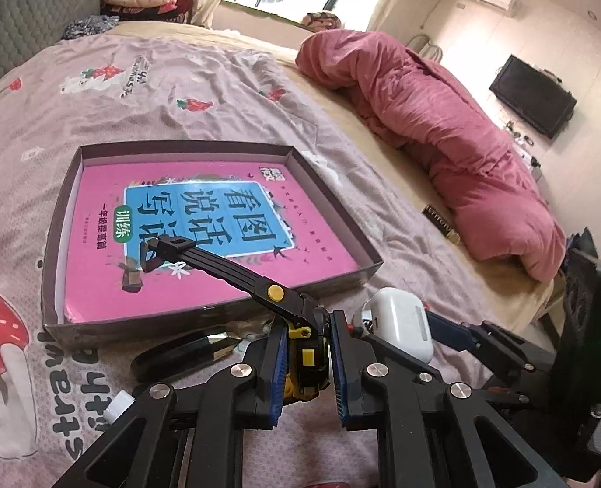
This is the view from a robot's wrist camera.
Along the viewing direction, how far away is the shallow box seen at (352, 274)? (in m) Leave out the unit. 0.25
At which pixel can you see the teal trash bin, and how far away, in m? not in the image
depth check: the spot at (443, 47) beyond the spot at (431, 363)? Reply YES or NO. YES
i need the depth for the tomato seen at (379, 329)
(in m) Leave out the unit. tomato not found
In the actual world, the spot at (438, 55) is how far from the spot at (334, 287)? (in m) Leave out the unit. 3.31
